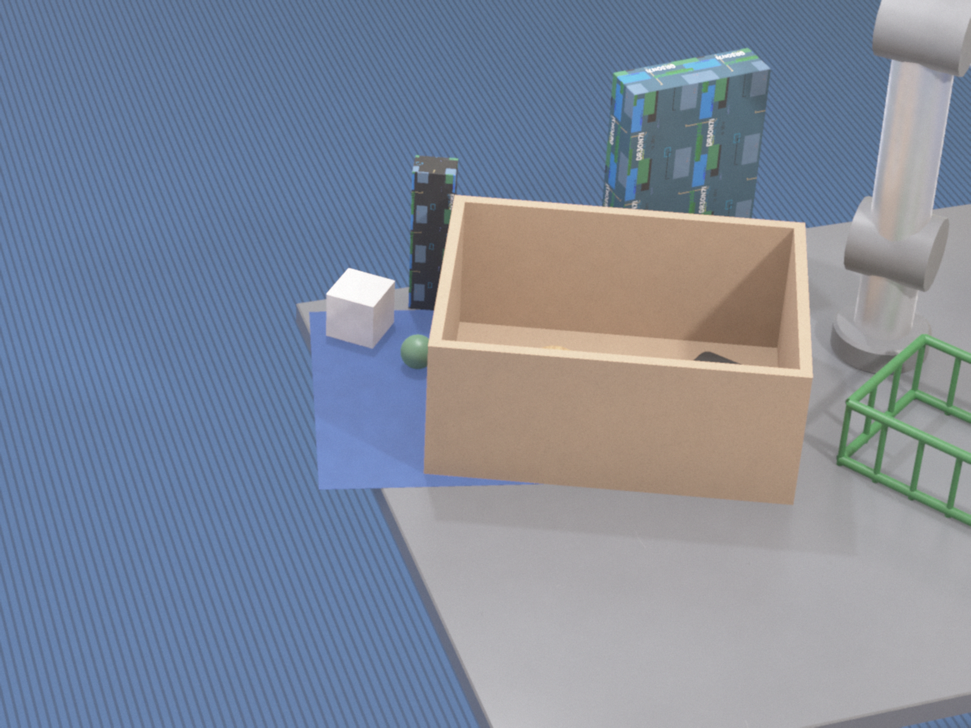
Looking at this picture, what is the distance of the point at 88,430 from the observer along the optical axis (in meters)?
3.897

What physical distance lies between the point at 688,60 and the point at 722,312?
0.970 ft

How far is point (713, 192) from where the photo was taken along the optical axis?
2.823 meters

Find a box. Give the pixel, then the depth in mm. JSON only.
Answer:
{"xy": [687, 135], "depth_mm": 2756}

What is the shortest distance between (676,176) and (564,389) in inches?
15.92

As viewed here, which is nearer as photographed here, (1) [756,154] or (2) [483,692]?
(2) [483,692]

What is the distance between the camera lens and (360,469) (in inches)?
101.56

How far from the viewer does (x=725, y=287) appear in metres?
2.750

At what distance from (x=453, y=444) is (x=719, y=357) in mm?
381

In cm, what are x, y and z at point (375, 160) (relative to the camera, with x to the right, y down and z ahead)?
(-21.5, -39.5, 462.6)

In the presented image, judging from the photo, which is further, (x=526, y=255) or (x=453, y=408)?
(x=526, y=255)

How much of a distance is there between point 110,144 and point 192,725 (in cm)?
161.1

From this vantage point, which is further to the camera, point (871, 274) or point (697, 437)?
point (871, 274)

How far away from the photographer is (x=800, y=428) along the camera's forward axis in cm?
250.1

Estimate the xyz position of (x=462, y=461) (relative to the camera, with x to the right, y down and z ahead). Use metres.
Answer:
(-0.025, 0.105, 2.564)

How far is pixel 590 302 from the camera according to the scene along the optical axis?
277.8cm

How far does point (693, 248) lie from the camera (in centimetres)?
272.2

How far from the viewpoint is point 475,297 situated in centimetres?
278.6
